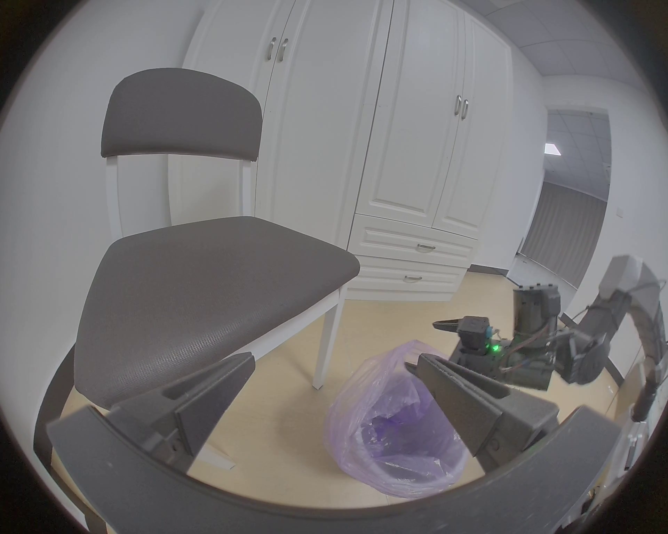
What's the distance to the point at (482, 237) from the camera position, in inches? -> about 34.5 in
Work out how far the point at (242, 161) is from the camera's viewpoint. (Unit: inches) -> about 16.5 in
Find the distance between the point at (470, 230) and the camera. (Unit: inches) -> about 32.9 in
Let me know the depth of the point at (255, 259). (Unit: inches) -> about 9.5 in
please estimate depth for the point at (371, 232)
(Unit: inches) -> about 30.2 in
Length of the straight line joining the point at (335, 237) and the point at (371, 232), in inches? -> about 6.2 in
